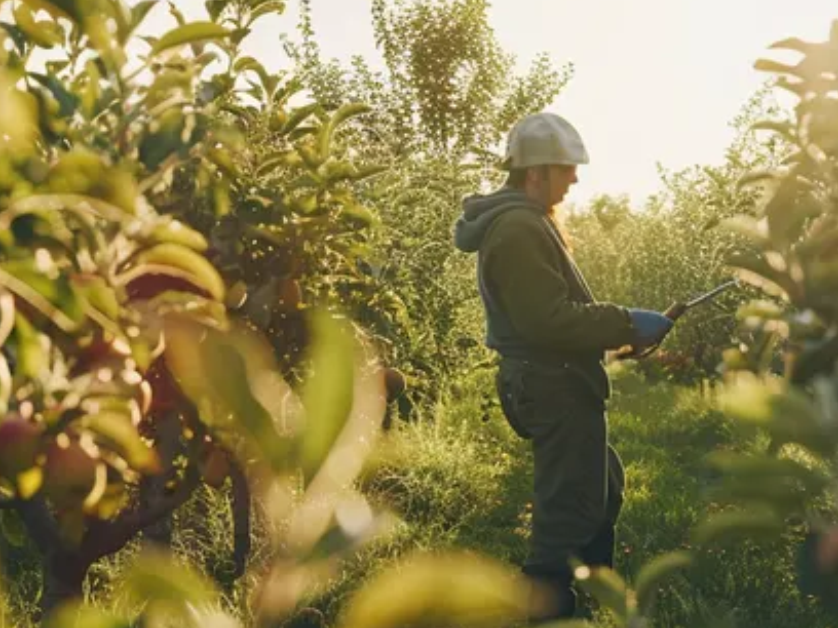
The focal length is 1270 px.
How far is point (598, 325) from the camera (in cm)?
436.4
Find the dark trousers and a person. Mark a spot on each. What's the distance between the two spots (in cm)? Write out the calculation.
Dark trousers: pixel (565, 471), depth ≈ 447.4 cm
Person: pixel (553, 356), depth ≈ 452.1 cm
Offset in the image plane ≈ 40.5 cm
Depth offset = 452.1 − 447.4 = 4.7 cm
Total distance = √(offset in the image plane² + depth offset²) = √(40.5² + 4.7²) = 40.8 cm
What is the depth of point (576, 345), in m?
4.421
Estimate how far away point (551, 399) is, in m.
4.491
